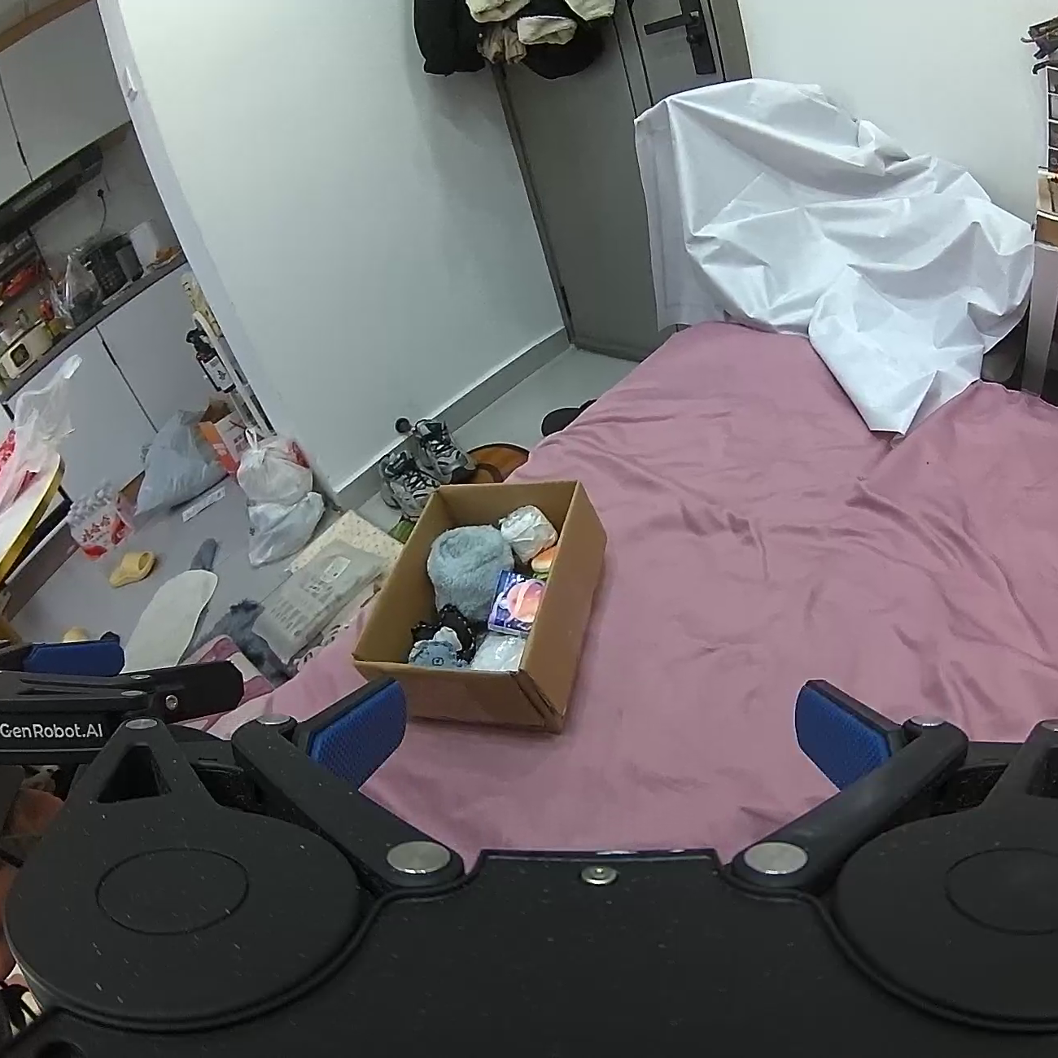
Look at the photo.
### Can I get the width of the box @ column 530, row 696?
Options: 0.176 m | 0.617 m | 0.330 m
0.176 m

### At what distance from the camera does the box @ column 530, row 696 appear?
Options: 0.630 m | 0.419 m
0.419 m

### Compute the norm of the vector from the box @ column 530, row 696 to the pink bed sheet @ column 1004, row 567.
Options: 0.191 m | 0.410 m
0.410 m

